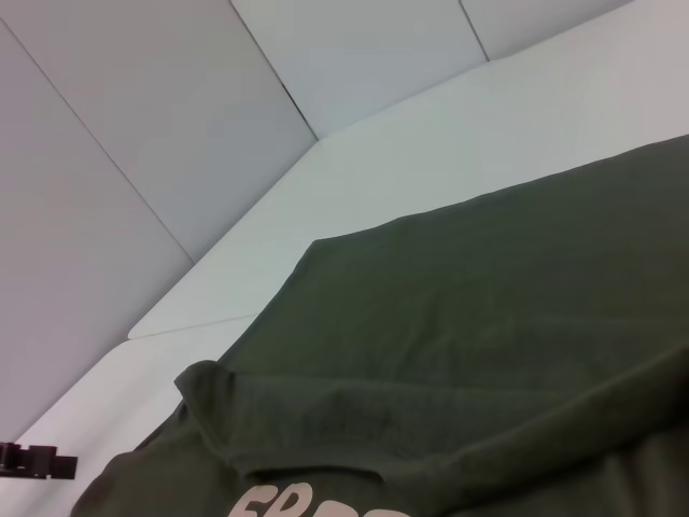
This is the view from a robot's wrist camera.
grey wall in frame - yes
